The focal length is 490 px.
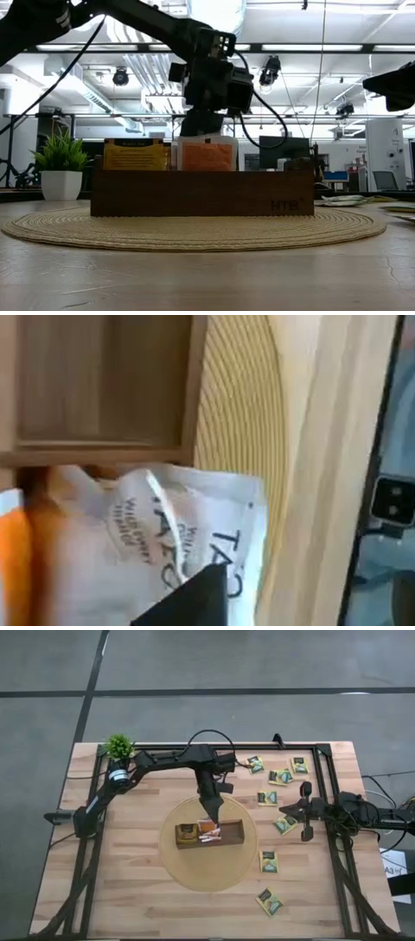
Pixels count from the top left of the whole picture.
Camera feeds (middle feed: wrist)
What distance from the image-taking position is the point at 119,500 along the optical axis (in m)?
0.17

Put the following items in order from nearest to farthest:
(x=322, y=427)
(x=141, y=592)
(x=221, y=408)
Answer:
(x=141, y=592), (x=221, y=408), (x=322, y=427)

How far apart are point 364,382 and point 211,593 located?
0.37m

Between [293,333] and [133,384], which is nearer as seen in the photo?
[133,384]

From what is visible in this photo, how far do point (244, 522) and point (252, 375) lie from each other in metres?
0.15

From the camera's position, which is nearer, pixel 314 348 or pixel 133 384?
pixel 133 384

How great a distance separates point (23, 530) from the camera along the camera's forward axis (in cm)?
18.2

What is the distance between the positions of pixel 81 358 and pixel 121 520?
0.07 metres

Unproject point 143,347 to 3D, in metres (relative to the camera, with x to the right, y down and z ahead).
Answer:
(-0.025, -0.049, 0.203)

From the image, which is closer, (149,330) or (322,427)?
(149,330)

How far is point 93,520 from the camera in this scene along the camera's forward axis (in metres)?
0.17

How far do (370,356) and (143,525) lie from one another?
1.047 ft

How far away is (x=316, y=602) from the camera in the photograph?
17.35 inches

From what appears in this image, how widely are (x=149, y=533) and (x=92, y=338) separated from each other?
3.40 inches

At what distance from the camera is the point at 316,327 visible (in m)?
0.34

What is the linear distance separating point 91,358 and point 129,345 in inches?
0.64

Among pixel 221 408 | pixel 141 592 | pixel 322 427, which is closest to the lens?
pixel 141 592

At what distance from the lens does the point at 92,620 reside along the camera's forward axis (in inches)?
6.75

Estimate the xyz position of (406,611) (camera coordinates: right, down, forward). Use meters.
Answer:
(0.040, 0.028, 0.092)

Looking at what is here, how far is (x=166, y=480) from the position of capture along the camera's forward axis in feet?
0.57

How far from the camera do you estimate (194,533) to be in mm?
167

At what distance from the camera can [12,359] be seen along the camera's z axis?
0.596 ft

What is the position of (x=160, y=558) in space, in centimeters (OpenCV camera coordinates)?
(-1.5, 2.9, 16.2)
